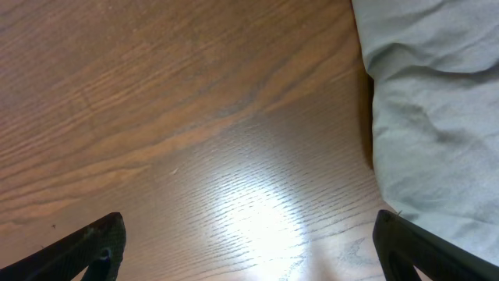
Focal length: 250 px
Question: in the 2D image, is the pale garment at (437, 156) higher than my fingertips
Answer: yes

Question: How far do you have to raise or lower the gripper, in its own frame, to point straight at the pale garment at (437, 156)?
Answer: 3.7 cm down

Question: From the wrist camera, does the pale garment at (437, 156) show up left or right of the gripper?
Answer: right

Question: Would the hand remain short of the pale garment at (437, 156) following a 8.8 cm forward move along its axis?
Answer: yes

